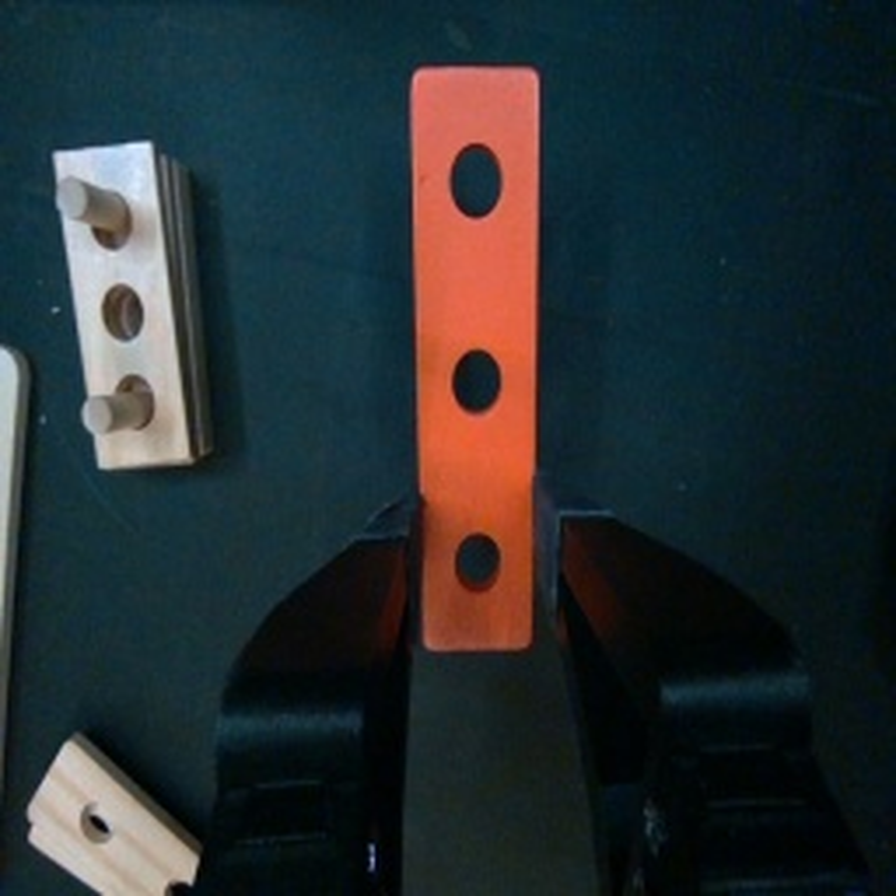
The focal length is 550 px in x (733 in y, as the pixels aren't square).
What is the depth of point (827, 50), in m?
0.157
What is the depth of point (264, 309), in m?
0.168
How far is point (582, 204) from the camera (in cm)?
16.3
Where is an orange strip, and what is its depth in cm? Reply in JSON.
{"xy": [477, 278], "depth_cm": 12.5}
